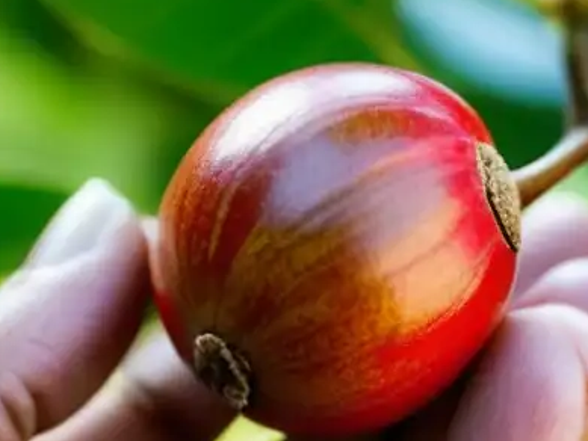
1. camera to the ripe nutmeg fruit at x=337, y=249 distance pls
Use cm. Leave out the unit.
27.8
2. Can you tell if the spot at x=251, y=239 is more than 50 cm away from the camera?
No.
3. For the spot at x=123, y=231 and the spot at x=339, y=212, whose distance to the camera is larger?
spot at x=123, y=231
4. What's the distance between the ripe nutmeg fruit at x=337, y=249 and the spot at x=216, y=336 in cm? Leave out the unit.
2.2
